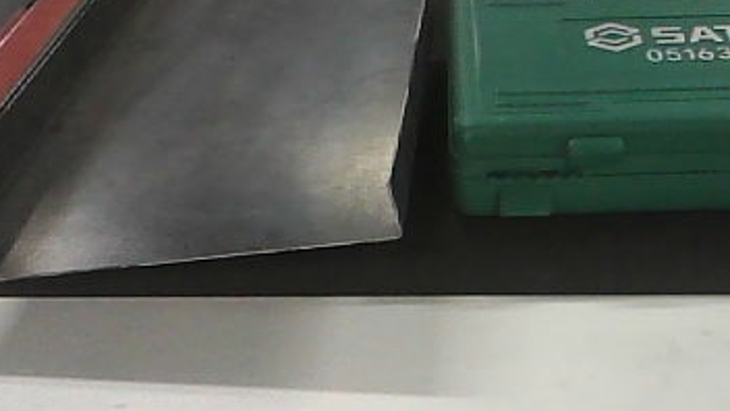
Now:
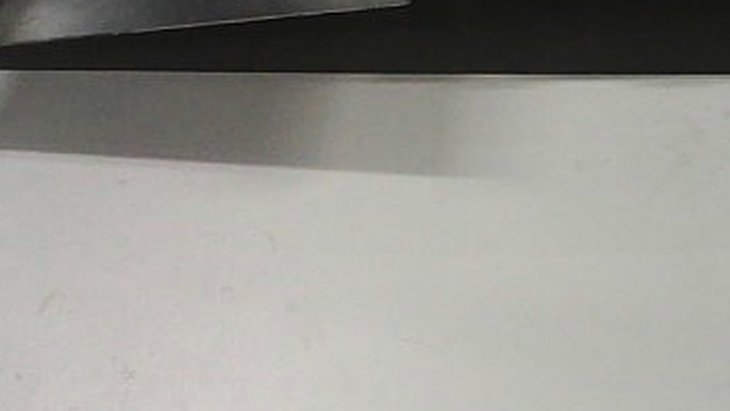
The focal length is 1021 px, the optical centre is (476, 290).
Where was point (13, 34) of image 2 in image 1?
[26, 267]
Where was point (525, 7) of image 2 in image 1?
[509, 235]
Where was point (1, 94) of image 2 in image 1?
[8, 320]
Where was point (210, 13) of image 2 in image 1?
[213, 247]
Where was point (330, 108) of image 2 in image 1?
[325, 330]
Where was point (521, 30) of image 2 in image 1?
[506, 256]
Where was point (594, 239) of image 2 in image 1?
out of view
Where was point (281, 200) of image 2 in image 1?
out of view
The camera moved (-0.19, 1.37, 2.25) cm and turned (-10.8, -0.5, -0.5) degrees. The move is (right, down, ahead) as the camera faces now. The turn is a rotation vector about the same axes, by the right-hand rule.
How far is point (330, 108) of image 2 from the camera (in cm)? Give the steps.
Same point in image 1: (325, 330)
Lens distortion: small
With the camera's turn undone = (325, 330) rotated by (10.8, 0.5, 0.5) degrees = (333, 135)
Parallax in y = 135 - 108 = 27 px
Pixels from centre = 135 - 290 = -155 px
Depth = (focal length * move down - pixels from centre * move ahead) / parallax = (1021 * 1.37 - (-155) * 2.25) / 27 = (1398.77 - (-348.75)) / 27 = 1747.52 / 27 = 64.7 cm
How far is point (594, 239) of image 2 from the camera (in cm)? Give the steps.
Same point in image 1: out of view, so can't triangulate
Depth by eye ~ 57.3 cm
